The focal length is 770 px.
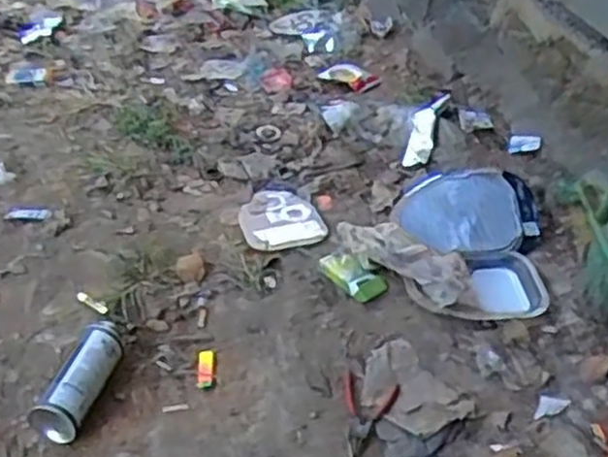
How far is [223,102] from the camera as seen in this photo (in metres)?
1.77

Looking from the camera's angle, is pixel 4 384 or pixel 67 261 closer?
pixel 4 384

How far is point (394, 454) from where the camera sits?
1055 mm

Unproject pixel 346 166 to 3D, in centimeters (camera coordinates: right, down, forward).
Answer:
(8.8, -12.9, 159.0)

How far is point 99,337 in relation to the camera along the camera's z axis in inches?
42.79

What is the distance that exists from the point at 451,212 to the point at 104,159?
0.68 m

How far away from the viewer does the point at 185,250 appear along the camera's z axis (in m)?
1.34

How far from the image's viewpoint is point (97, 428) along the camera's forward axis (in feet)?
3.43

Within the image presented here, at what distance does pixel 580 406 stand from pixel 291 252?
0.52 m

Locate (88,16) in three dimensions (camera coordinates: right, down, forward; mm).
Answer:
(-604, -595, 2134)

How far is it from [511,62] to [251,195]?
0.67 metres

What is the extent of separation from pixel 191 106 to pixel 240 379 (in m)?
0.82

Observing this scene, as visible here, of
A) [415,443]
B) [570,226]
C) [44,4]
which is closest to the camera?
[415,443]

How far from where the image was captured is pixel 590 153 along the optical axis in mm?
1506

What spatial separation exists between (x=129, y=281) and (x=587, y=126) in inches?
36.56

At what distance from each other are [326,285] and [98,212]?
44.4 centimetres

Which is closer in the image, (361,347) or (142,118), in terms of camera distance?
(361,347)

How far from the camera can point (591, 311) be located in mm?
1258

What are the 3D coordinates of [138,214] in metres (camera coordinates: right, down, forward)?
(-0.307, -0.025, 1.408)

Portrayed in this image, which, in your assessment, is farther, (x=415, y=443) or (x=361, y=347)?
(x=361, y=347)

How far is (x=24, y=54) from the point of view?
1.89 m

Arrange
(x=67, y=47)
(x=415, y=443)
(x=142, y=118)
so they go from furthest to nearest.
(x=67, y=47)
(x=142, y=118)
(x=415, y=443)

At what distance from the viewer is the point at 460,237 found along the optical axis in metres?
1.37
